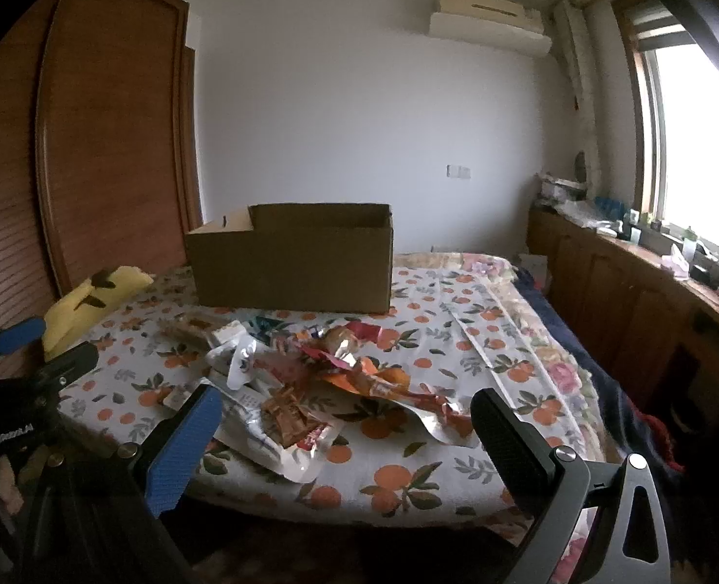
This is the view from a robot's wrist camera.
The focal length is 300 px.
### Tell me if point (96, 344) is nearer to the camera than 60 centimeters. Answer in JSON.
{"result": true}

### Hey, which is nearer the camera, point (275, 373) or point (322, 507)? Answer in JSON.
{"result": "point (322, 507)"}

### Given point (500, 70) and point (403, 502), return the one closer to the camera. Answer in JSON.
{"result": "point (403, 502)"}

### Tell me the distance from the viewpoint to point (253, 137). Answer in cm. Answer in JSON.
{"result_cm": 191.6}

